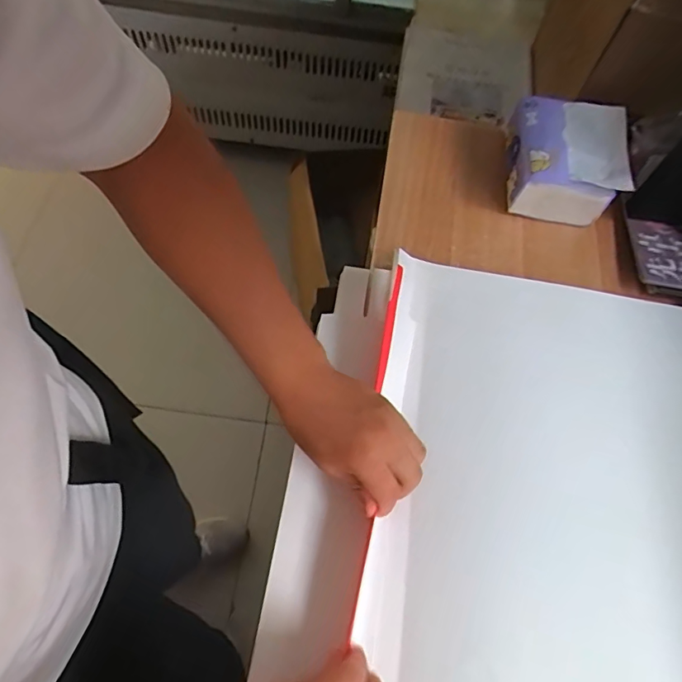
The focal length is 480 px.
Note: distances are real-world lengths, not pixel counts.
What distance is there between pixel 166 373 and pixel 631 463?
1067 millimetres

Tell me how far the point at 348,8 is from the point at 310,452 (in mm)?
1105

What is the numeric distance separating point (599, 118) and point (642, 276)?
186mm

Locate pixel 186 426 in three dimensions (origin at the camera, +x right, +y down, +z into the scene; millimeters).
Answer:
(-400, 221, 1240)

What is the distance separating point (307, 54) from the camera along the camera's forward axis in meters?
1.19

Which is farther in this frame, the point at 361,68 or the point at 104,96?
the point at 361,68

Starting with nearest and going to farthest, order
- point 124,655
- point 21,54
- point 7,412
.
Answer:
point 21,54 < point 7,412 < point 124,655

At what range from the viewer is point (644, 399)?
20.03 inches

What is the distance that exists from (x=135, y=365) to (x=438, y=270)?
3.234 feet

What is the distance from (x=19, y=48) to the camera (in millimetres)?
206

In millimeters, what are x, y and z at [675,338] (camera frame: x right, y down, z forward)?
(341, -2, 489)

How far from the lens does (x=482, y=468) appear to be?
58.4 centimetres

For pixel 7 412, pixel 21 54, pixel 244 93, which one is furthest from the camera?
pixel 244 93

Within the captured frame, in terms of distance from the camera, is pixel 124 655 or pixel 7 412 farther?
pixel 124 655

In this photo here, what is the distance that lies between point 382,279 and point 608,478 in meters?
0.34

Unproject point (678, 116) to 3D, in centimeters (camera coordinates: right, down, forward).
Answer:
(38.6, -25.7, 55.0)

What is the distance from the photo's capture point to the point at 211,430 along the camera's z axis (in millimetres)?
1246

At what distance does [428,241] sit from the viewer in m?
0.53

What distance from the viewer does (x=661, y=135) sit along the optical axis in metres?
0.56

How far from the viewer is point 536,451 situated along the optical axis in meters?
0.56

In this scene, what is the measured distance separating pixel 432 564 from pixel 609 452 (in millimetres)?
248

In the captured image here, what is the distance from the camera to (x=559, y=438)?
0.55 m

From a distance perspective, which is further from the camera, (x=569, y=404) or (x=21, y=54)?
(x=569, y=404)
